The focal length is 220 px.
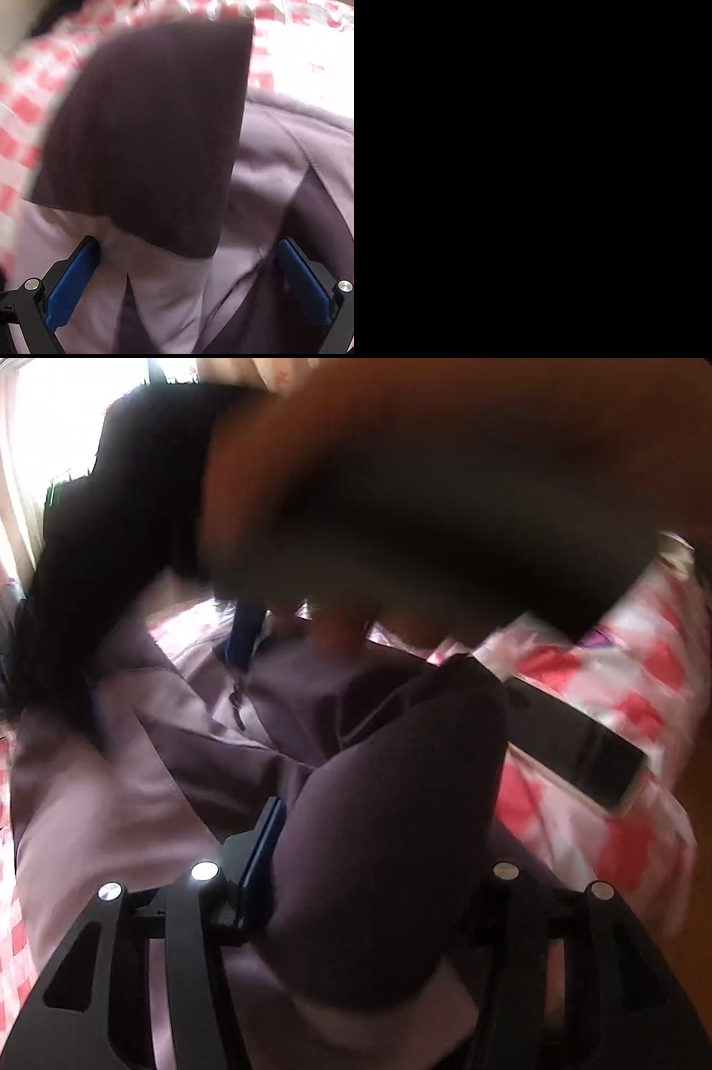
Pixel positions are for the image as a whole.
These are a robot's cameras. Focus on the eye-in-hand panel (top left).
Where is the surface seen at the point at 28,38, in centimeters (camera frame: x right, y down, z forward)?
(-76.6, -70.6, 73.9)

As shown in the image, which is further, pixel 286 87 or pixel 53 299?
pixel 286 87

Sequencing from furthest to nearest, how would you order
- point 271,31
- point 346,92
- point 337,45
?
point 271,31 > point 337,45 > point 346,92

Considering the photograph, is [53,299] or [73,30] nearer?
[53,299]

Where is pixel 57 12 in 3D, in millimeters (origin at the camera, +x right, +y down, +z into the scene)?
(-577, -779, 687)

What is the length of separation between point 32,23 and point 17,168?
929mm

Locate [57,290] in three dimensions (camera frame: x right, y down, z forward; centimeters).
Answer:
(-4.6, 4.3, 6.5)

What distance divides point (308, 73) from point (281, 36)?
20.3 centimetres

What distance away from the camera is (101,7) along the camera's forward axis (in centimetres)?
71.6

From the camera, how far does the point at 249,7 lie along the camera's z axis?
554 millimetres

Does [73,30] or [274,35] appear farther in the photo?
[73,30]

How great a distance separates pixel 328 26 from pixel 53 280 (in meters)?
0.836

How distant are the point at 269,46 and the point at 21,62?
0.850 meters

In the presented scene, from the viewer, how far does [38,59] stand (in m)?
0.599

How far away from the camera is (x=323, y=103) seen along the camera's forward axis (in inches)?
13.14

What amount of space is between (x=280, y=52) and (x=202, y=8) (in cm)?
39.6

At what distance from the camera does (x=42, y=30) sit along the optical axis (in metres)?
0.723

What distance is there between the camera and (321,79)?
36.6cm

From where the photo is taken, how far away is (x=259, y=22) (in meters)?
0.531

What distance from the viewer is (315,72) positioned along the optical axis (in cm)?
38.1

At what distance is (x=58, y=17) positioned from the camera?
702mm

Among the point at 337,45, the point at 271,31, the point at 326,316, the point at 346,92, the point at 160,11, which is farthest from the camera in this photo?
the point at 160,11

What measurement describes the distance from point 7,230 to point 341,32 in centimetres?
102.3
